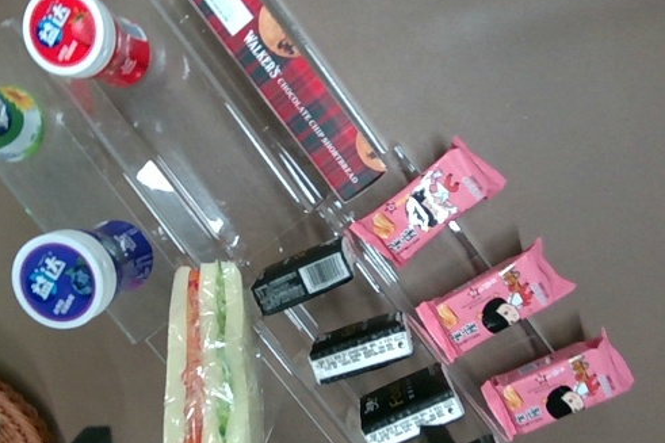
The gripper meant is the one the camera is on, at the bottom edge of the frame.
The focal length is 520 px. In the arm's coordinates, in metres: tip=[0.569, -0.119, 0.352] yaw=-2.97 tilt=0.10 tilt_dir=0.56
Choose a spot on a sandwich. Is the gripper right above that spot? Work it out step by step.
Sandwich: pixel (213, 382)
Going straight down, the gripper lands at: (319, 276)
Gap right in the image ≈ -0.059 m
Gap up in the image ≈ -0.048 m
Image right, in the arm's axes = (cos(yaw), sin(yaw)) = (cos(-2.97), sin(-2.97)) = (-0.985, -0.171)
Image up, in the arm's axes = (-sin(yaw), cos(yaw)) = (0.171, -0.985)
Move = gap right × image right + gap up × image up = -0.059 × (-0.985, -0.171) + (-0.048) × (0.171, -0.985) = (0.050, 0.057) m
Target = tip + move = (0.569, -0.119) + (0.050, 0.057) = (0.619, -0.062) m
Length of the move = √(0.050² + 0.057²) = 0.076 m
Lined up (within 0.02 m)? 0.076 ≥ 0.02, so no
